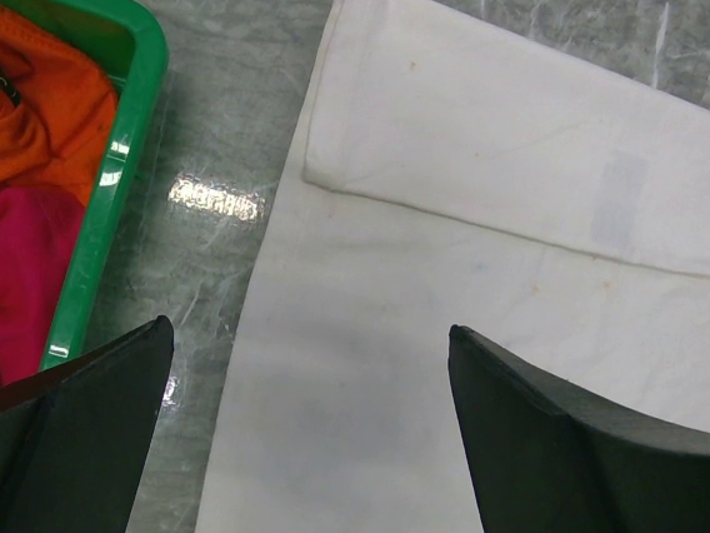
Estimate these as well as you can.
Which direction on screen, down or up, brings the cloth at (539, 200) to the crate at (103, 23)? -> up
which way do i move the gripper sideways to get away from the cloth at (539, 200)? -> left
Without moving the crate at (103, 23), would the gripper need to be moved left to get in line with it? (yes/no) -> yes
